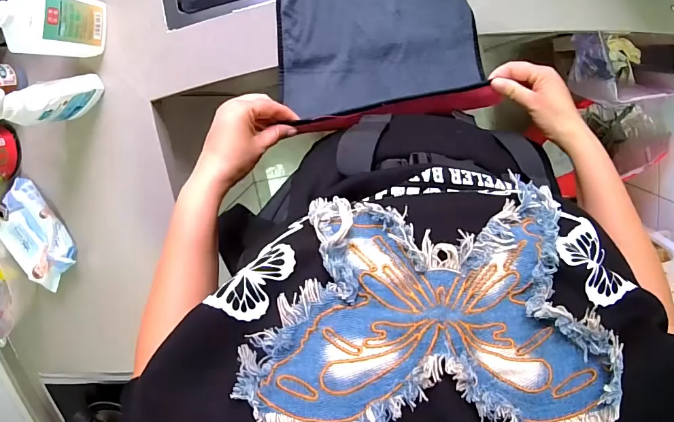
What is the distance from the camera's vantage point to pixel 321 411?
0.166 metres

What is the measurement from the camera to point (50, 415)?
802 mm

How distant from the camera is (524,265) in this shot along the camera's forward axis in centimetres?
18.8

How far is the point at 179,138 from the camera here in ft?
2.725

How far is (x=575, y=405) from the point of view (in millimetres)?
143

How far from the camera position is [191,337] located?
211mm

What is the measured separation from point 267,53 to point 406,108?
0.238 meters

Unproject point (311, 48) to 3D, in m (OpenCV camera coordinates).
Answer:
(-0.035, -0.242, 0.588)

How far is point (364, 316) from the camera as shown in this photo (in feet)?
0.634

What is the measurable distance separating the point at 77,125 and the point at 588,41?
95.7 centimetres

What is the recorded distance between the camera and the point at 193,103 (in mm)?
821

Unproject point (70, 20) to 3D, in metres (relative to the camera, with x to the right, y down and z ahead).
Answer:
(-0.381, -0.286, 0.473)

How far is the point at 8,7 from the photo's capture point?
0.362 meters

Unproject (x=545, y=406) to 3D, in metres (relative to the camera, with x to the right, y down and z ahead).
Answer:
(0.091, 0.082, 0.149)

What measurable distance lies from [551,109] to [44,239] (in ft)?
2.675
